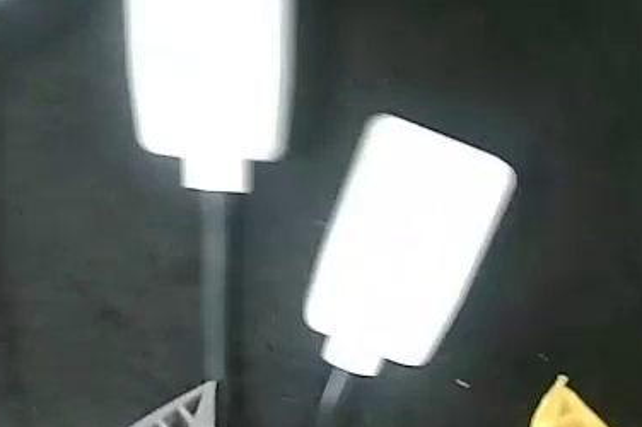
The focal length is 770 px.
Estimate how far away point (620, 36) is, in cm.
17.2
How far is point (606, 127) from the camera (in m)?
0.176
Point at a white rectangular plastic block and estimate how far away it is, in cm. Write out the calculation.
Position in the image: (405, 263)
Edge pixels: (355, 373), (447, 138)
Apparent size = √((447 − 355)² + (373 − 138)²) = 252 px
Physical size ≈ 5.6 cm
Distance from the camera = focal length × physical size ÷ apparent size = 770 × 5.6 ÷ 252 = 17.1 cm
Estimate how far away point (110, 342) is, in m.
0.191
